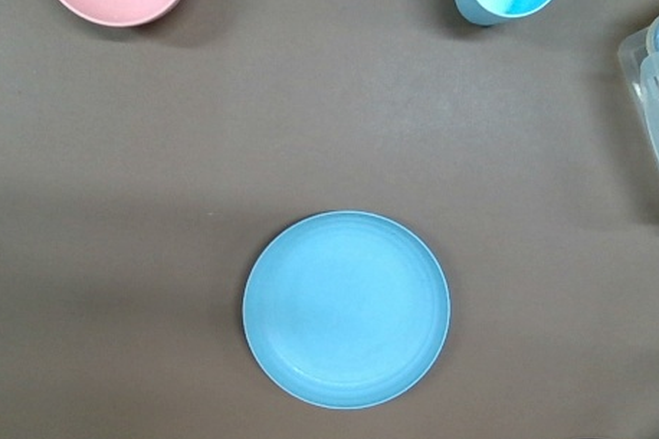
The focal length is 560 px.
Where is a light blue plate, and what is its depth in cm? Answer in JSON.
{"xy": [346, 291], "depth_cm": 55.1}
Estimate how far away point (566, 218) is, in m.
0.539
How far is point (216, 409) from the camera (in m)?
0.586
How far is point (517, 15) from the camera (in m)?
0.445
